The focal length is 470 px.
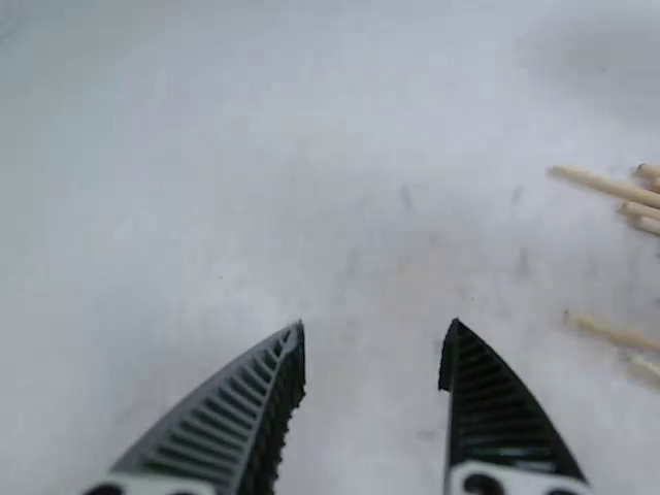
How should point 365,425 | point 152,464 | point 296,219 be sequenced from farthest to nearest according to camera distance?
point 296,219
point 365,425
point 152,464

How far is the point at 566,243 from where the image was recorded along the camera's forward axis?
191mm

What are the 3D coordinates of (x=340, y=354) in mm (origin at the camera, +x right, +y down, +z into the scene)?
(8, 44, 182)

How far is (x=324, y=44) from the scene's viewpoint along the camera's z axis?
0.872 ft

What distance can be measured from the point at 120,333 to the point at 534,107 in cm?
21.5

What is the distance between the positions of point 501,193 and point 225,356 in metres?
0.136

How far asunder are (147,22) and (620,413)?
0.322 m

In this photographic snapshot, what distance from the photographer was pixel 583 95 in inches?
8.82

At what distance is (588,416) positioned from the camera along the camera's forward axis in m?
0.163

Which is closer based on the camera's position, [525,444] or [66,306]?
[525,444]

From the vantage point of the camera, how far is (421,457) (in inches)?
6.42

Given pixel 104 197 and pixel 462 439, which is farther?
pixel 104 197

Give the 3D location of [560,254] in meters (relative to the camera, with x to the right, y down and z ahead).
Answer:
(0.097, 0.005, 0.190)

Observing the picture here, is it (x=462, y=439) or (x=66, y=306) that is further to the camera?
(x=66, y=306)

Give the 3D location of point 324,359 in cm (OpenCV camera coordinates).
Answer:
(0.2, 4.6, 18.2)

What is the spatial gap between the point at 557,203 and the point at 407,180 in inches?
2.50

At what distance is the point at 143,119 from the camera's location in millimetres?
258

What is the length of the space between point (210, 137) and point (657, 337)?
21.4 cm

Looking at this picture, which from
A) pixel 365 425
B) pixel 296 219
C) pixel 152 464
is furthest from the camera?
pixel 296 219

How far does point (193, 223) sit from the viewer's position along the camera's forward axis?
22.1cm

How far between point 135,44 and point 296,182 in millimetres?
153

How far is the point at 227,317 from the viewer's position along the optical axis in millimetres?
197

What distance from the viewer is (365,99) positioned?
242mm
